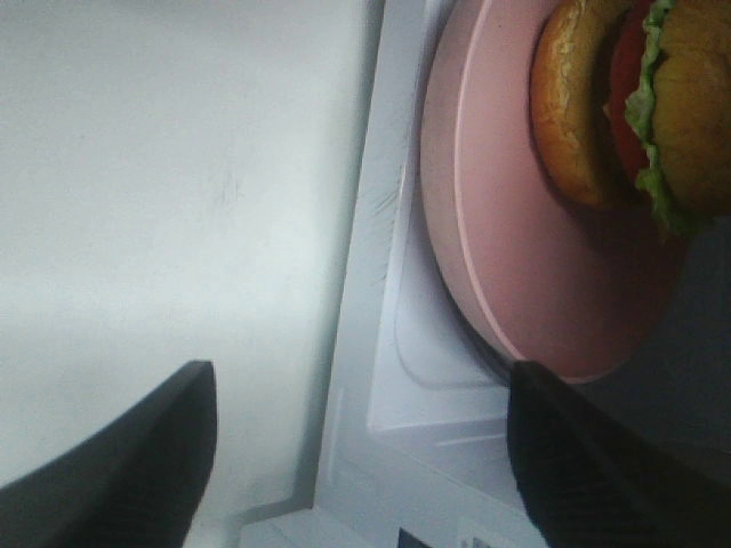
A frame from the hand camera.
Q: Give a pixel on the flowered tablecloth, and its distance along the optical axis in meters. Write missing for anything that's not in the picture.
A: missing
